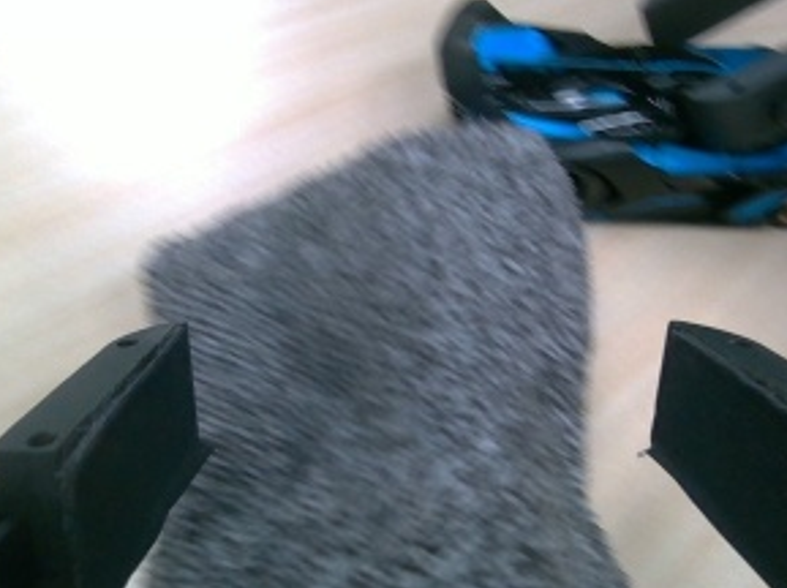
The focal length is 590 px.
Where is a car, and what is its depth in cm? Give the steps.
Position in the image: (581, 91)
Opposite edges: (635, 218), (665, 49)
Size in pixels = sqrt((665 - 635)^2 + (218 - 49)^2) = 172 px
True size ≈ 5.6 cm
Distance from the camera = focal length * true size / size in pixels = 590 * 5.6 / 172 = 19.2 cm
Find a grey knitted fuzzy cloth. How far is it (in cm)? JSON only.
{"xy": [382, 521], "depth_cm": 10.0}
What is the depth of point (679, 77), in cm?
17.8
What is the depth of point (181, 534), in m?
0.111
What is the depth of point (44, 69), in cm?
19.9
